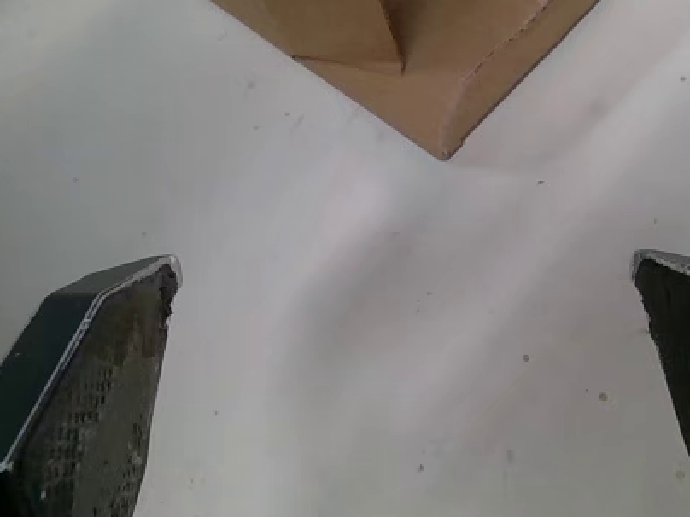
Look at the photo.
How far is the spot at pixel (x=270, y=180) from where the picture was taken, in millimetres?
188

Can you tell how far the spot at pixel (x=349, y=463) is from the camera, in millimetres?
148

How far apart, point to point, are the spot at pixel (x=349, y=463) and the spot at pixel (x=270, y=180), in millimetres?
81

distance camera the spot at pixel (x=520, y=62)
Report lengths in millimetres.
168

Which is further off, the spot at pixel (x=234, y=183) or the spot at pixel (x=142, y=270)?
spot at pixel (x=234, y=183)

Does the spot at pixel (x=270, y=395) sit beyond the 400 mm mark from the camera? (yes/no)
no

